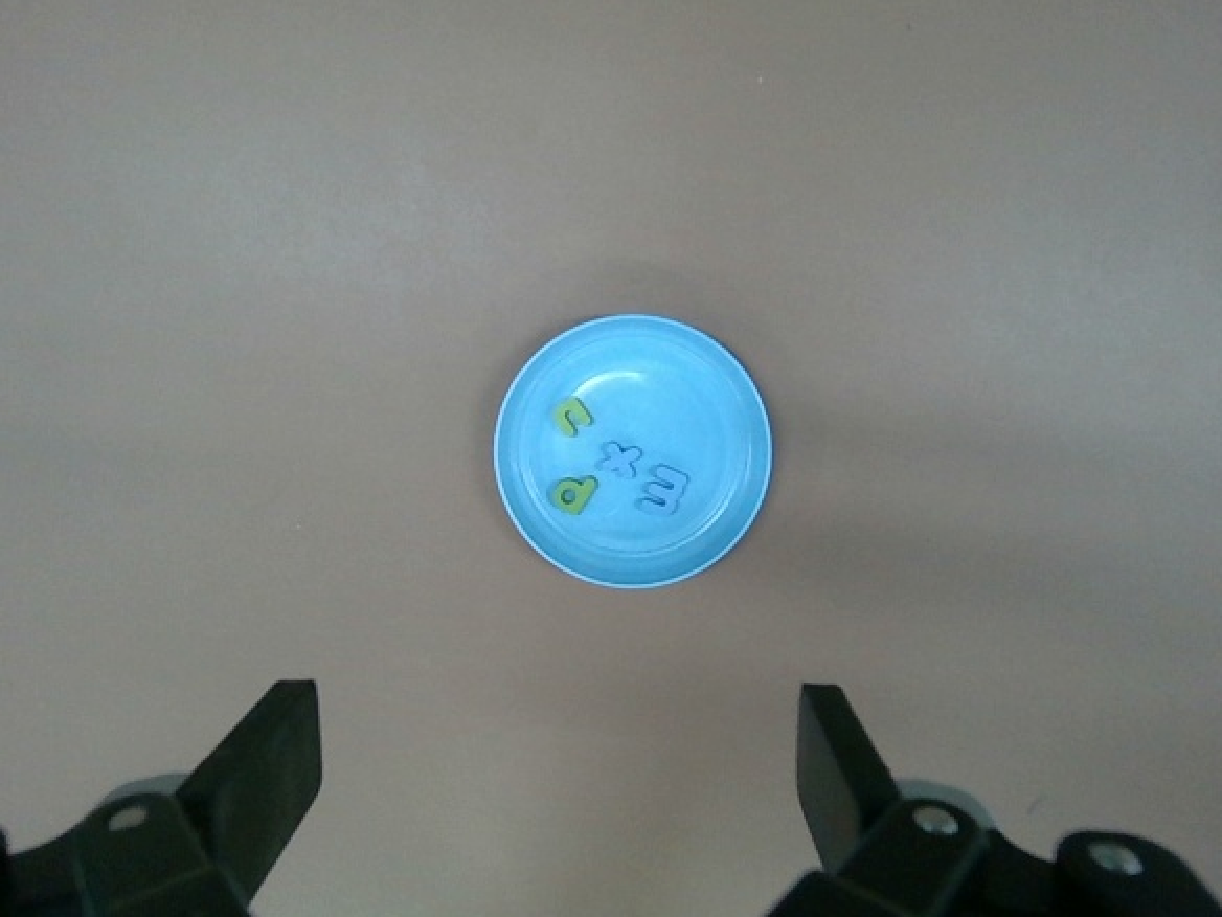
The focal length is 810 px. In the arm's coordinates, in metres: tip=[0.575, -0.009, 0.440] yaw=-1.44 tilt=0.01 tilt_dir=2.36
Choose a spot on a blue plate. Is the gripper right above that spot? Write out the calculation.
Blue plate: at (632, 430)
Spot straight below the gripper: (600, 451)
Offset right in the image: about 0.024 m
Offset up in the image: about 0.016 m
Image right, in the arm's axes = (cos(yaw), sin(yaw)) = (cos(-1.44), sin(-1.44)) = (0.130, -0.991)
Image up, in the arm's axes = (-sin(yaw), cos(yaw)) = (0.991, 0.130)
Move = offset right * image right + offset up * image up = 0.024 * (0.130, -0.991) + 0.016 * (0.991, 0.130) = (0.019, -0.022) m
New position = tip + move = (0.575, -0.009) + (0.019, -0.022) = (0.594, -0.031) m
Length of the move = sqrt(0.019^2 + (-0.022)^2) = 0.029 m
Lined up (within 0.02 m)? 0.029 >= 0.02, so no
